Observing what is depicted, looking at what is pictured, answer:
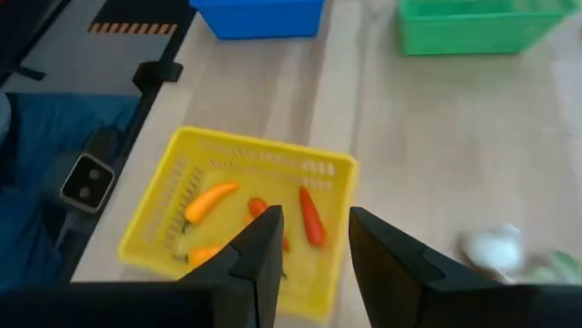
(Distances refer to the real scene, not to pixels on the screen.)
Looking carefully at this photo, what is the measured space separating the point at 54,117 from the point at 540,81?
32.02 inches

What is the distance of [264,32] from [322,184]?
0.213 metres

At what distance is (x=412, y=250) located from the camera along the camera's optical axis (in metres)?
0.072

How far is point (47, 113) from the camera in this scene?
2.058ft

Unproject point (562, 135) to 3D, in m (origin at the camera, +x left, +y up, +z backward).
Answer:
(-0.250, 0.026, -0.275)

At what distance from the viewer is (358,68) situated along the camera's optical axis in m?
0.336

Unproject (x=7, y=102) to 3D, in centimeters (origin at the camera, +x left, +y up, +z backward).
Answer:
(53.1, 11.4, -55.7)

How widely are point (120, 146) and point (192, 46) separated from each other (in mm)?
156

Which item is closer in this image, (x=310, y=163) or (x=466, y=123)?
(x=310, y=163)

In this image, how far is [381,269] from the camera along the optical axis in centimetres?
7.8

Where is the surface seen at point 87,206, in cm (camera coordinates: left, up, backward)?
(18.2, -3.8, -26.6)

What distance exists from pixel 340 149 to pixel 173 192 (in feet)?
0.512

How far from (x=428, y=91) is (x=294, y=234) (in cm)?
20.2

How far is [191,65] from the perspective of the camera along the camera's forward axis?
14.38 inches

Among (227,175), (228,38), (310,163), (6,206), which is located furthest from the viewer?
(6,206)

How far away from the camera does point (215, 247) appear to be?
0.826ft

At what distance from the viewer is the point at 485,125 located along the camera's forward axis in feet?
0.944

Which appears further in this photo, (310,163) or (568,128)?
(568,128)

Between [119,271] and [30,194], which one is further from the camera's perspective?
[30,194]

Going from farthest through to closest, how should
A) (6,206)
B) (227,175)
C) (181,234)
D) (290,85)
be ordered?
(6,206), (290,85), (227,175), (181,234)

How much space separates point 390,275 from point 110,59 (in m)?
1.953

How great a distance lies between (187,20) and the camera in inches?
15.93

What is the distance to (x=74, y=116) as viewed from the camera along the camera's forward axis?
62.8cm
